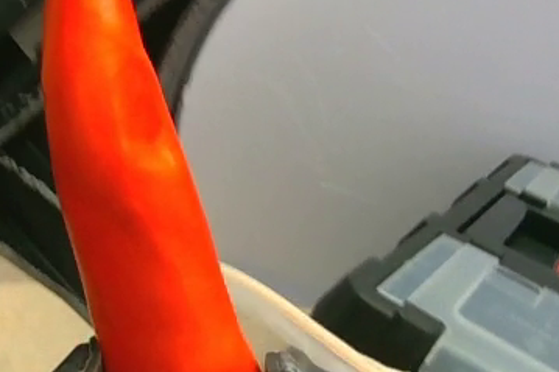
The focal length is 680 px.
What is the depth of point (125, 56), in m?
0.12
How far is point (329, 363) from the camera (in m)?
0.17
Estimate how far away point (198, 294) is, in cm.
12.1
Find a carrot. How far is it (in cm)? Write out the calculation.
Location: (126, 154)
Opposite edges: (75, 256), (210, 229)
Apparent size = √((210 - 75)² + (256 - 229)²) = 138 px
True size ≈ 2.5 cm
Distance = focal length · true size / apparent size = 680 · 2.5 / 138 = 12.3 cm
